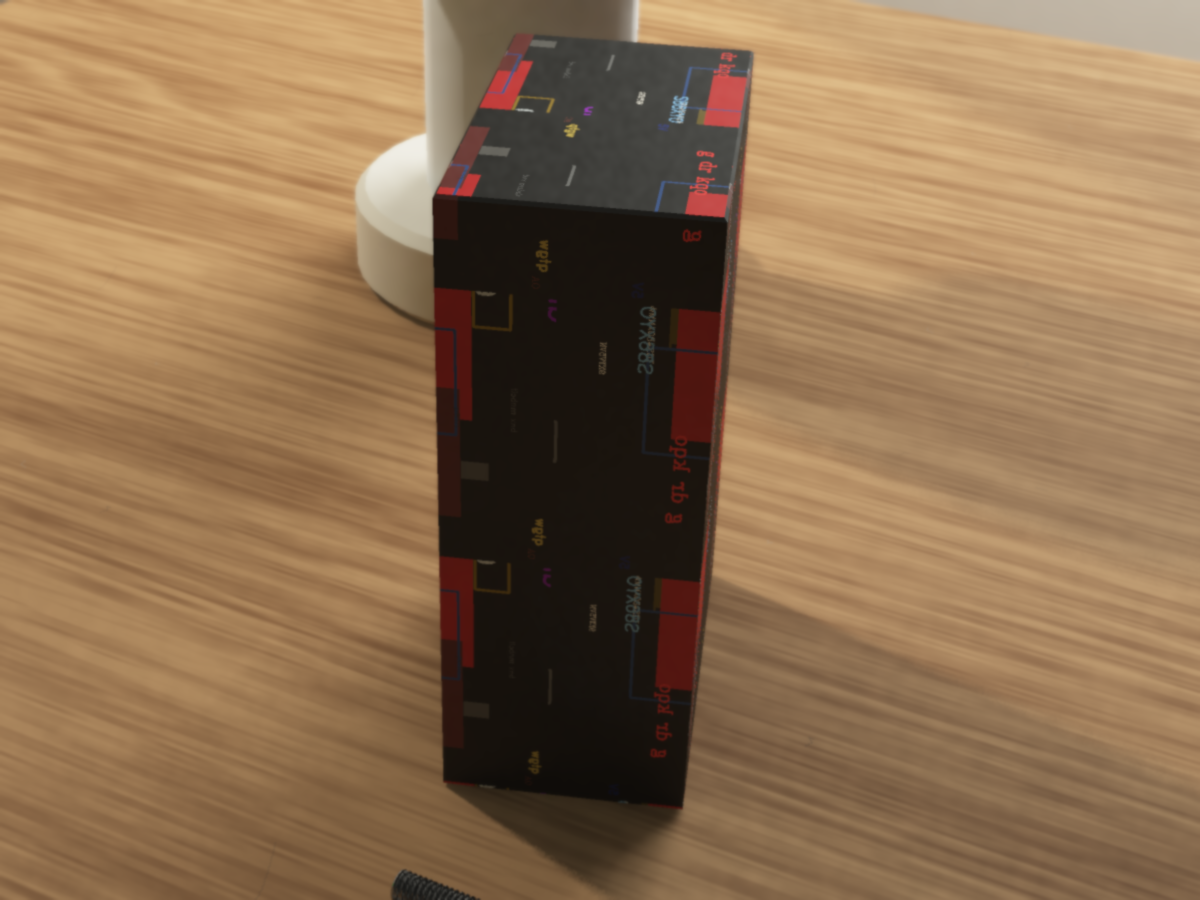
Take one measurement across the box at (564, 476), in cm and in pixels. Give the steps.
Real size ≈ 18.9 cm
Edges: (539, 793), (600, 39)
Apparent size = √((600 − 539)² + (793 − 39)²) = 756 px
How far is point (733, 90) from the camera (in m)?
0.42
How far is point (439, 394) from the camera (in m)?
0.39
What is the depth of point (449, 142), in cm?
65.3
